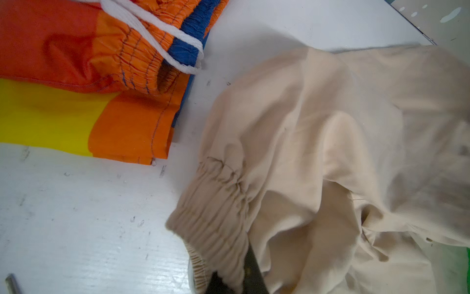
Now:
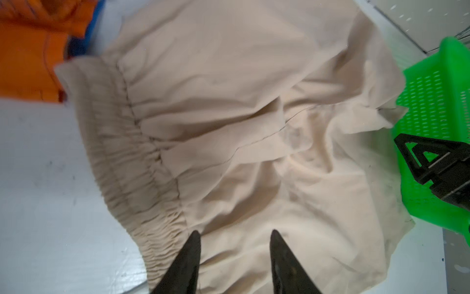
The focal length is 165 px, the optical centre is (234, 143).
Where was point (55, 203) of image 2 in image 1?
[132, 256]
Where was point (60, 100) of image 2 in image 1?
[151, 162]
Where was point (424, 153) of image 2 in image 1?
out of view
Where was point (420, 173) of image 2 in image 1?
moved
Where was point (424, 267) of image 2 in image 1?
out of view
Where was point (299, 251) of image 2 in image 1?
out of view
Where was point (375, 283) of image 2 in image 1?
out of view
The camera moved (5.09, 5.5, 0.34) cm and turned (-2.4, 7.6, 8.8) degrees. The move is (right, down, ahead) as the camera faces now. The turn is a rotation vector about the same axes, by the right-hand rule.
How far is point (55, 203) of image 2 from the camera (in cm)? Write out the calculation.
In image 1: (132, 256)
Lens distortion: small, but non-square pixels can throw off triangulation
Depth: about 13.2 cm
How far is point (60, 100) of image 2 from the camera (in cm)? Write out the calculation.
In image 1: (151, 162)
Lens distortion: small
Without the rotation = (151, 162) rotated by (2.4, -7.6, -8.8) degrees = (126, 171)
Disparity in y = 171 - 100 = 71 px
Pixels from centre = 171 - 143 = 28 px
Depth = (focal length * move down - pixels from centre * move ahead) / disparity = (165 * 5.5 - 28 * 0.34) / 71 = (907.5 - 9.52) / 71 = 897.98 / 71 = 12.6 cm
